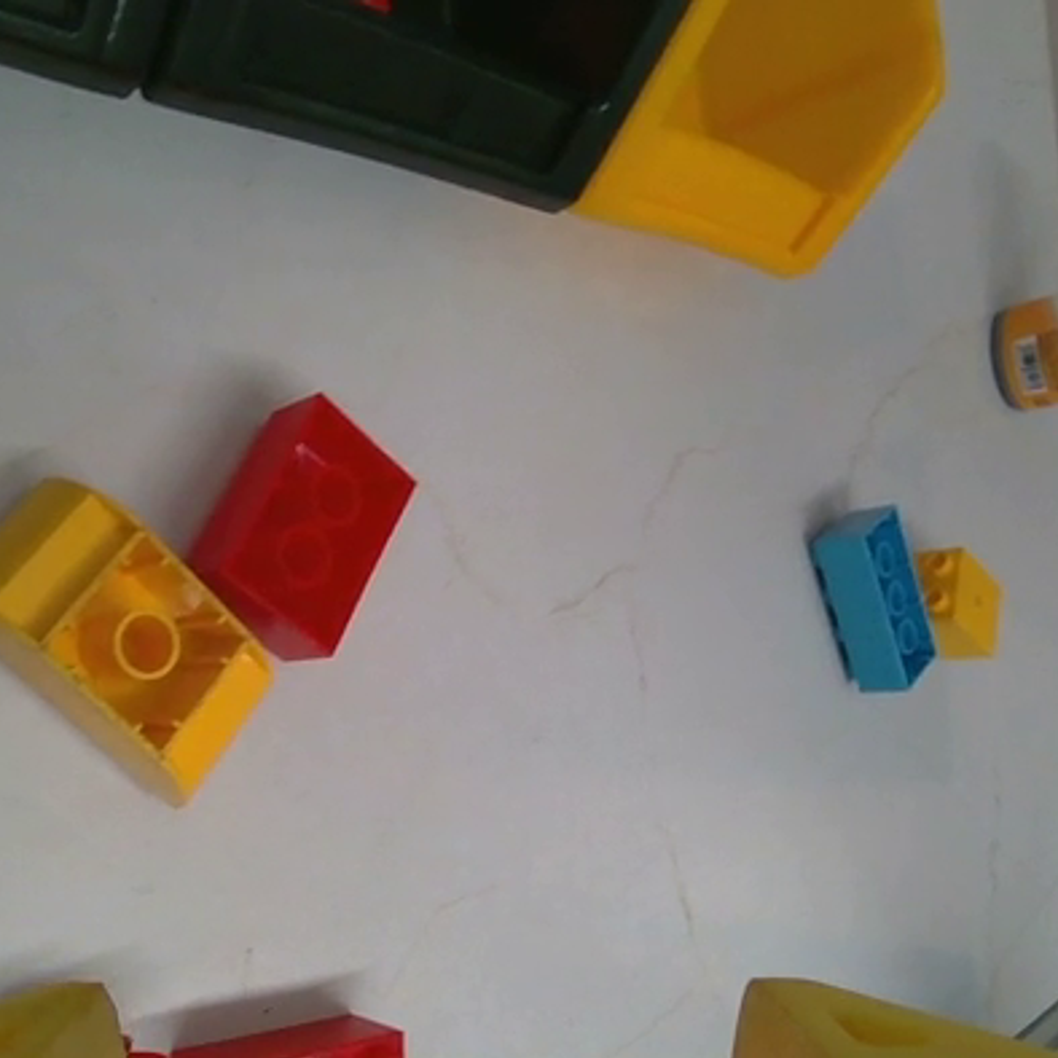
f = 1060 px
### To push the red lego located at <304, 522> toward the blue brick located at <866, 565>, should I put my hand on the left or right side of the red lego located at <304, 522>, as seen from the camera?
left

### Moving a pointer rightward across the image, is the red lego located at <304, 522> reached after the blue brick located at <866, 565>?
no

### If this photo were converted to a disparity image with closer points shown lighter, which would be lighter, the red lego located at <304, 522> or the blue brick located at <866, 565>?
the red lego

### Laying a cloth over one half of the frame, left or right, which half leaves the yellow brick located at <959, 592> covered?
right

